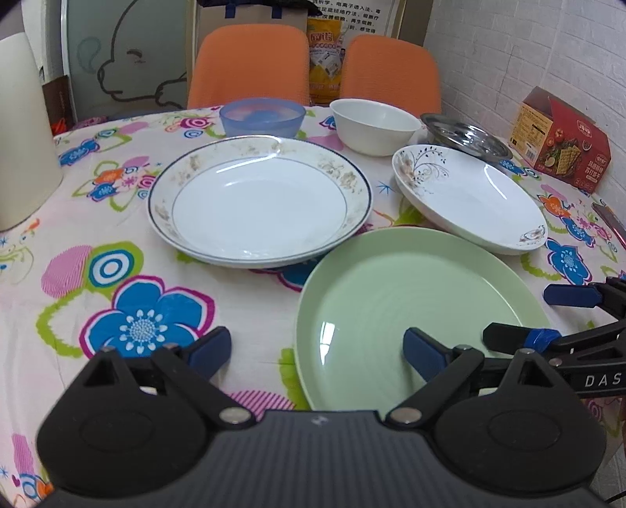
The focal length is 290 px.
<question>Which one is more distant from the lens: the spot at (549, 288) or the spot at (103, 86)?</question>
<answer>The spot at (103, 86)</answer>
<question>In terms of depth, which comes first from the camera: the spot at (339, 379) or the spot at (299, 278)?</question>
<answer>The spot at (339, 379)</answer>
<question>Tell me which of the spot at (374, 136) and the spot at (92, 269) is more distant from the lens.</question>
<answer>The spot at (374, 136)</answer>
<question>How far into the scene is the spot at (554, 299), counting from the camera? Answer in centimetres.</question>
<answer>19.6 cm</answer>
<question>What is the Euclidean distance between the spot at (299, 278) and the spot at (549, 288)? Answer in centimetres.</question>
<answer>21.8 cm</answer>
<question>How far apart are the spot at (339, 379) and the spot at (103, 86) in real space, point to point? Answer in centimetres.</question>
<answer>168.4 cm</answer>
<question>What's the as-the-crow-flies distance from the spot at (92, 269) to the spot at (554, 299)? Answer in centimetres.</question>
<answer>38.4 cm</answer>
